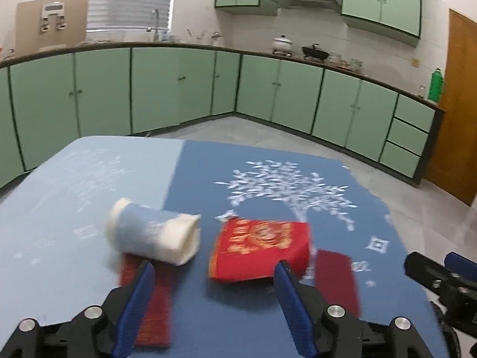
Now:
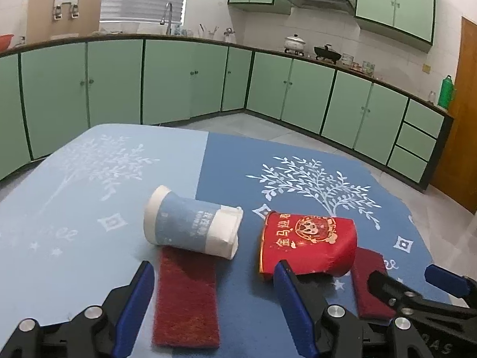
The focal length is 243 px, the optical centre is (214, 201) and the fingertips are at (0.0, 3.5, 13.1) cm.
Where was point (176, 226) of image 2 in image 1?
[132, 236]
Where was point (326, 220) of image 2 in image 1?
[283, 224]
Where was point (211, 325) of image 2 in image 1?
[163, 326]
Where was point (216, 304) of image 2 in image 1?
[169, 307]
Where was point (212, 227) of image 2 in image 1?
[162, 235]
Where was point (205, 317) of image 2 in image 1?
[157, 319]
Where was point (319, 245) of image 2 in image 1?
[271, 250]
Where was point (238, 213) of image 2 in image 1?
[191, 221]
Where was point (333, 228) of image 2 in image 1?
[289, 232]
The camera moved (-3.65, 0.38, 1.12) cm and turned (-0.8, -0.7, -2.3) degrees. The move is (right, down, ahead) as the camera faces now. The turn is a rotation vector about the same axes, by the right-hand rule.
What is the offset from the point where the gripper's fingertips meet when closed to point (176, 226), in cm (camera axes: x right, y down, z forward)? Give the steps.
Match in image 1: (132, 236)
Lens distortion: too large to triangulate
Estimated depth ≈ 17.6 cm
Right of the camera = (x - centre x) · depth / focal length = (176 - 214) · 17.6 / 243 = -2.8 cm
Down from the camera = (y - centre y) · depth / focal length = (226 - 201) · 17.6 / 243 = 1.8 cm
Offset = (right, down, depth) - fingertips = (-2.8, 1.8, 17.6) - (0.0, 3.5, 13.1) = (-2.8, -1.7, 4.5) cm
Is that point where the fingertips would close? no
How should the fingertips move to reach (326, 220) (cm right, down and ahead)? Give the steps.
Match in image 1: (283, 224)
Lens distortion: too large to triangulate
Estimated depth ≈ 19.8 cm
Right of the camera ≈ 10.0 cm
Down from the camera ≈ 1.6 cm
Offset = (right, down, depth) - fingertips = (10.0, 1.6, 19.8) - (0.0, 3.5, 13.1) = (10.0, -1.9, 6.7) cm
Is that point where the fingertips would close? no
